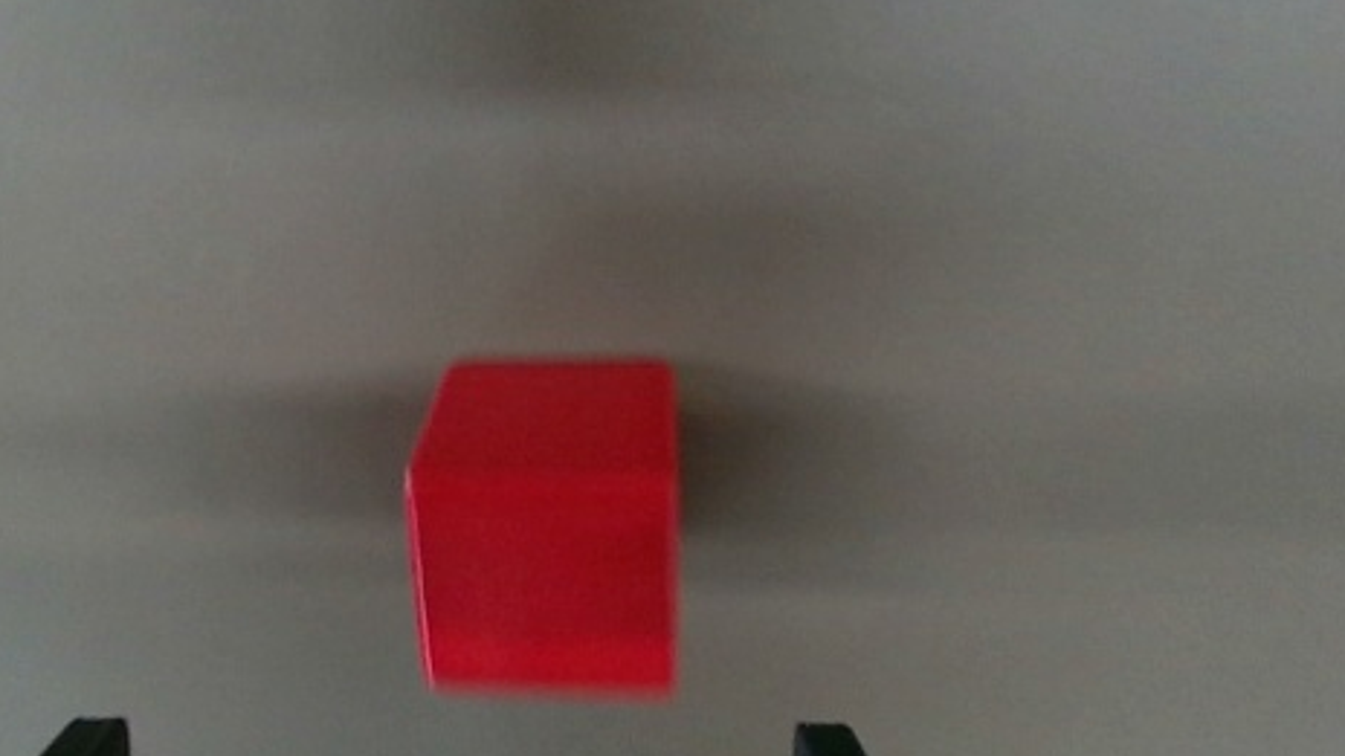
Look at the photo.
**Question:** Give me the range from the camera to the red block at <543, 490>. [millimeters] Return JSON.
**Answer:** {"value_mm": 189}

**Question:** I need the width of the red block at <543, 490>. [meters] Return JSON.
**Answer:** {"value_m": 0.05}

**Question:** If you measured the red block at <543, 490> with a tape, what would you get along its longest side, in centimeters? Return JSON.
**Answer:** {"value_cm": 6}

